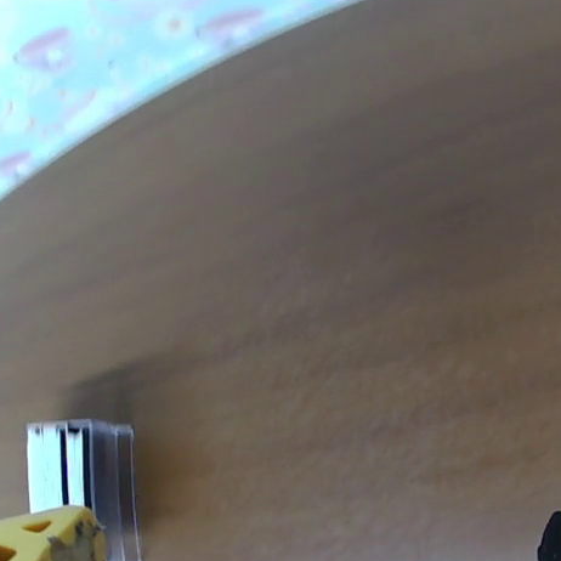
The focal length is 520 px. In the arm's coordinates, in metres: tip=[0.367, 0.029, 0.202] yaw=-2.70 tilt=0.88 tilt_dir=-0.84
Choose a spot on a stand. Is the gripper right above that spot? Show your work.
Stand: at (90, 482)
Where the gripper would land: (464, 478)
Error right in the image ≈ -0.223 m
Error up in the image ≈ -0.012 m
Image right, in the arm's axes = (cos(yaw), sin(yaw)) = (cos(-2.70), sin(-2.70)) = (-0.904, -0.427)
Image up, in the arm's axes = (-sin(yaw), cos(yaw)) = (0.427, -0.904)
Move = error right × image right + error up × image up = -0.223 × (-0.904, -0.427) + (-0.012) × (0.427, -0.904) = (0.196, 0.106) m
Goal = tip + move = (0.367, 0.029) + (0.196, 0.106) = (0.563, 0.135) m
Distance to move = √(0.196² + 0.106²) = 0.223 m
Lined up (within 0.02 m)? 0.223 ≥ 0.02, so no
